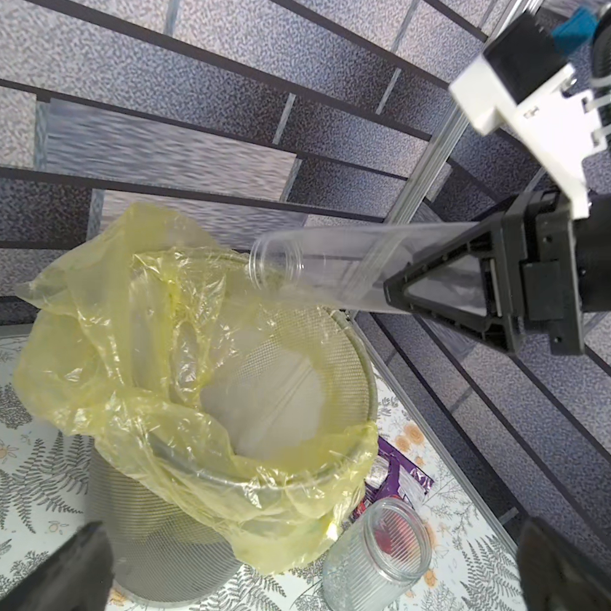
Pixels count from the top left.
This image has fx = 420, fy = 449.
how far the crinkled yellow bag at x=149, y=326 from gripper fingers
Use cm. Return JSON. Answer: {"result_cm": 26.4}
